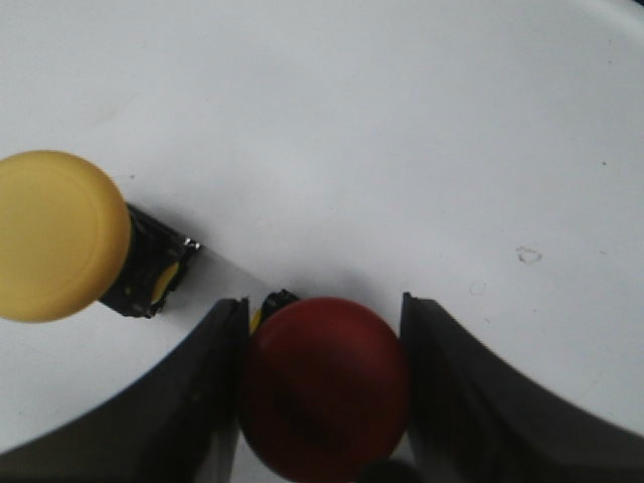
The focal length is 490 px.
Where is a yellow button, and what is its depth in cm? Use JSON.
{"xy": [65, 228], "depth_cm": 10.9}
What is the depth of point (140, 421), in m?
0.070
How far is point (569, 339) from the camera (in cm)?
18.5
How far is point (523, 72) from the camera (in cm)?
20.2
